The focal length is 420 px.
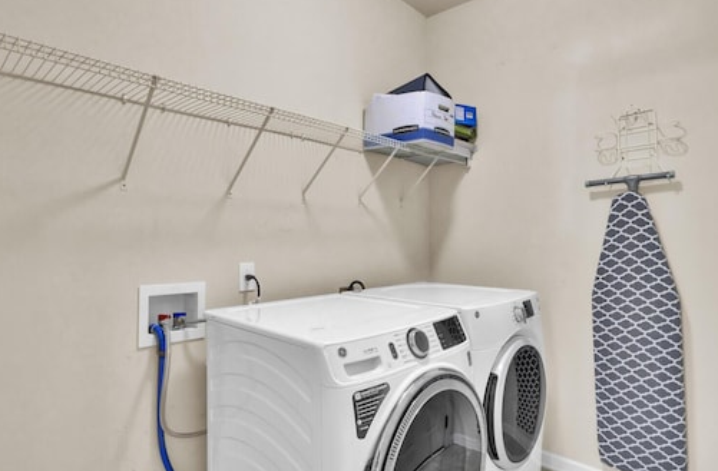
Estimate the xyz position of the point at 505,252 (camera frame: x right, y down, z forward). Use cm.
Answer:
(84, 10, 245)

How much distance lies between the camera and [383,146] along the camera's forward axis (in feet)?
7.19

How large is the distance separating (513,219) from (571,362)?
81 cm

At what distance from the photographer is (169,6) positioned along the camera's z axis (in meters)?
1.55

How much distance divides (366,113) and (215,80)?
0.87 meters

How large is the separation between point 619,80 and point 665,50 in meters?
0.20

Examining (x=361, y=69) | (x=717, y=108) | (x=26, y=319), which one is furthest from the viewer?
(x=361, y=69)

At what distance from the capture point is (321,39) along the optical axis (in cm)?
210

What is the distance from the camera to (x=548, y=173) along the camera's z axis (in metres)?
2.31

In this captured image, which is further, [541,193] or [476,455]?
[541,193]

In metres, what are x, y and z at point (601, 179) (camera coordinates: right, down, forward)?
(1.18, -0.27, 2.12)

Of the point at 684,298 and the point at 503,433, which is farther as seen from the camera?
the point at 684,298

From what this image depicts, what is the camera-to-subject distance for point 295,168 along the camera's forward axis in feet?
6.47

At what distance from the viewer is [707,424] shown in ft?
6.04

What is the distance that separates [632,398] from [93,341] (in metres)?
2.26

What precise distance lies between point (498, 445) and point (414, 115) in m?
1.48

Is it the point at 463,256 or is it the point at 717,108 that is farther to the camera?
the point at 463,256

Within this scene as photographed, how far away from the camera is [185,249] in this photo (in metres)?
1.58

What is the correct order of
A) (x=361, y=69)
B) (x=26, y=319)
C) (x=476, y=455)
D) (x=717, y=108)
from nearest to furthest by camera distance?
(x=26, y=319)
(x=476, y=455)
(x=717, y=108)
(x=361, y=69)

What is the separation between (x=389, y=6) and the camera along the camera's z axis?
2522 millimetres

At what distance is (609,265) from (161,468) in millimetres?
2116

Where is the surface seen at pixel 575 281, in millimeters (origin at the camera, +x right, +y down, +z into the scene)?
(1111, 238, 2209)

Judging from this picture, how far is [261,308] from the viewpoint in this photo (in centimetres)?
158
